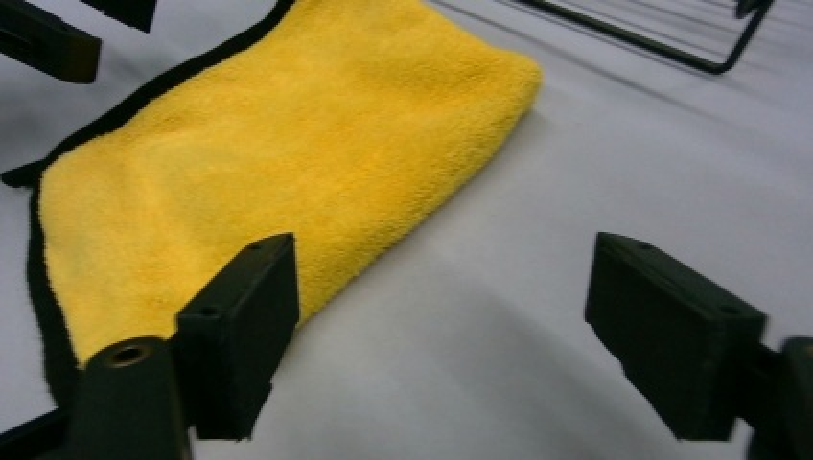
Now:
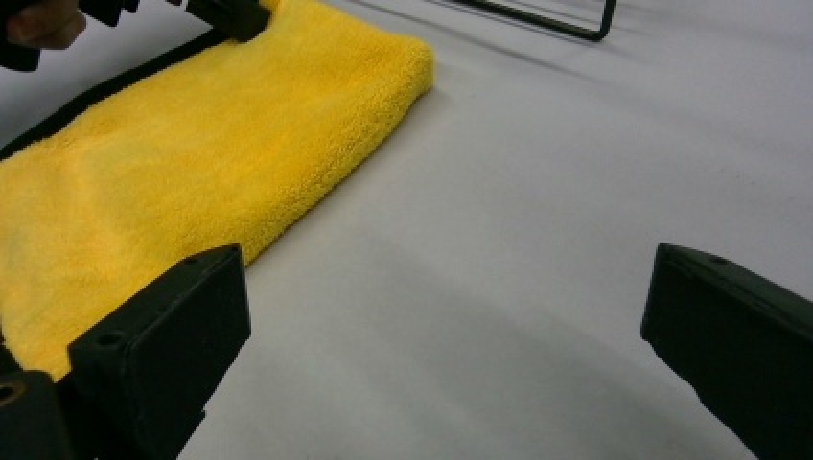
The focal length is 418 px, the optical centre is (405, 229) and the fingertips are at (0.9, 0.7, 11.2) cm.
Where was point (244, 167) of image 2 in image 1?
[333, 185]
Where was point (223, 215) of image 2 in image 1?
[317, 242]
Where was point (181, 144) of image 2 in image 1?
[258, 152]
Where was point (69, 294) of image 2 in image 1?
[146, 314]
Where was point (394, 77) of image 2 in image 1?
[502, 99]
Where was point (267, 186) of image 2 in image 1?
[363, 212]
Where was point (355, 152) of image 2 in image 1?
[457, 179]
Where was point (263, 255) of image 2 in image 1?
[352, 285]
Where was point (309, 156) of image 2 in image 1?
[409, 180]
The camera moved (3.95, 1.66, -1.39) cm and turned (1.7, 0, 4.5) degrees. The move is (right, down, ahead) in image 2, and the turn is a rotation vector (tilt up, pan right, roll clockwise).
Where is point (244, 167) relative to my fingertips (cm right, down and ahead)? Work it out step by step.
Same point in image 1: (333, 185)
Lens distortion: small
Without the rotation = (333, 185) rotated by (-1.7, 0, -4.5) degrees = (330, 203)
Disparity in x = 330 - 244 = 86 px
Pixels from centre = 330 - 405 = -75 px
Depth = (focal length · move right - pixels from centre · move ahead) / disparity = (418 · 3.95 - (-75) · (-1.39)) / 86 = (1651.1 - 104.25) / 86 = 1546.85 / 86 = 18.0 cm
Right of the camera = (x - centre x) · depth / focal length = (244 - 405) · 18.0 / 418 = -6.9 cm
Down from the camera = (y - centre y) · depth / focal length = (167 - 229) · 18.0 / 418 = -2.7 cm
From the fingertips = (right, down, depth) - fingertips = (-6.9, -2.7, 18.0) - (0.9, 0.7, 11.2) = (-7.8, -3.4, 6.8) cm
Would closing now pinch that exact spot? no
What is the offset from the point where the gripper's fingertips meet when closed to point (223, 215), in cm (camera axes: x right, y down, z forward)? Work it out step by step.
Same point in image 1: (317, 242)
Lens distortion: small
Without the rotation = (317, 242) rotated by (-1.7, 0, -4.5) degrees = (319, 261)
Disparity in x = 319 - 223 = 96 px
Pixels from centre = 319 - 405 = -86 px
Depth = (focal length · move right - pixels from centre · move ahead) / disparity = (418 · 3.95 - (-86) · (-1.39)) / 96 = (1651.1 - 119.54) / 96 = 1531.56 / 96 = 16.0 cm
Right of the camera = (x - centre x) · depth / focal length = (223 - 405) · 16.0 / 418 = -7.0 cm
Down from the camera = (y - centre y) · depth / focal length = (215 - 229) · 16.0 / 418 = -0.5 cm
From the fingertips = (right, down, depth) - fingertips = (-7.0, -0.5, 16.0) - (0.9, 0.7, 11.2) = (-7.9, -1.2, 4.8) cm
Would closing now pinch that exact spot? no
